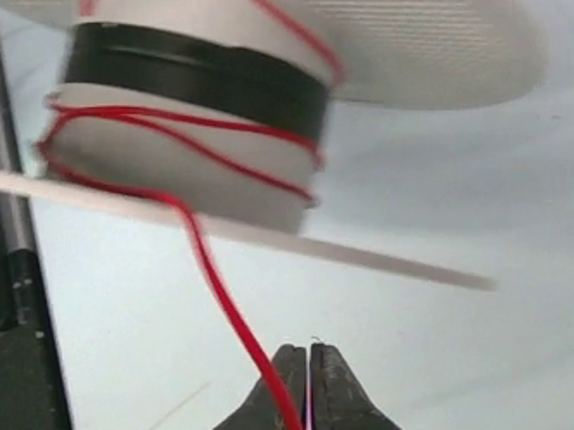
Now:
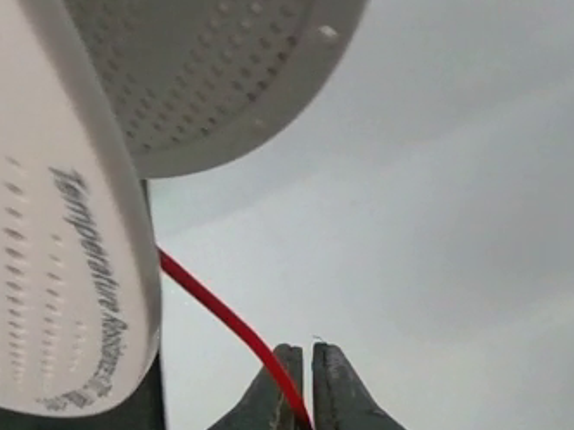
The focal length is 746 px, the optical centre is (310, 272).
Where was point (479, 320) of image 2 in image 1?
[385, 305]
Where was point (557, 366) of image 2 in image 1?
[456, 350]
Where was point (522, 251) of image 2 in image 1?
[423, 241]
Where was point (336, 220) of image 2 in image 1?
hidden
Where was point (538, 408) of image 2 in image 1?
[440, 388]
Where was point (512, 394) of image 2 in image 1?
[417, 375]
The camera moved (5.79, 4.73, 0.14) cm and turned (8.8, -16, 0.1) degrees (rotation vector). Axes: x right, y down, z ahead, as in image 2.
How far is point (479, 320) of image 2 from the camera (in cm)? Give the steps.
Same point in image 1: (385, 305)
Lens distortion: small
Without the rotation = (385, 305) rotated by (-8.8, 16, -0.1) degrees = (612, 429)
Shift in x = 612 - 479 = 133 px
Pixels from centre = 612 - 310 = 302 px
Depth = (focal length * move right - pixels from centre * move ahead) / shift = (746 * 5.79 - 302 * 0.14) / 133 = (4319.34 - 42.28) / 133 = 4277.06 / 133 = 32.2 cm
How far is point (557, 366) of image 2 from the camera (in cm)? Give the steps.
Same point in image 1: (456, 350)
Lens distortion: small
Without the rotation = (456, 350) rotated by (-8.8, 16, -0.1) degrees = (701, 484)
Shift in x = 701 - 557 = 144 px
Pixels from centre = 701 - 310 = 391 px
Depth = (focal length * move right - pixels from centre * move ahead) / shift = (746 * 5.79 - 391 * 0.14) / 144 = (4319.34 - 54.74) / 144 = 4264.6 / 144 = 29.6 cm
